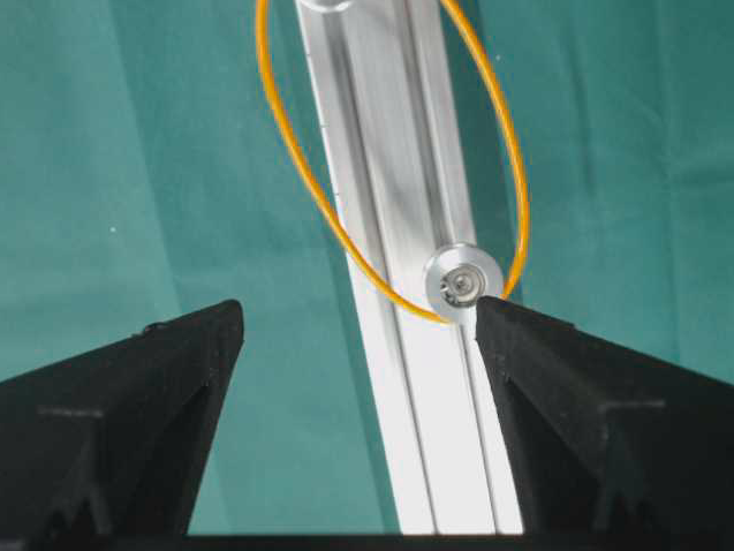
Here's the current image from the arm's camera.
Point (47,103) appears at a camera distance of 34 cm.
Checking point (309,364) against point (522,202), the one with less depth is point (522,202).
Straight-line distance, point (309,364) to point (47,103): 17 cm.
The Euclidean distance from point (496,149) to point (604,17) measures 8 cm.
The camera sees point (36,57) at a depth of 33 cm.
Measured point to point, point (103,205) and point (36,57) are 7 cm apart.
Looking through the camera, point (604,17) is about 34 cm away.
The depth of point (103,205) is 35 cm.
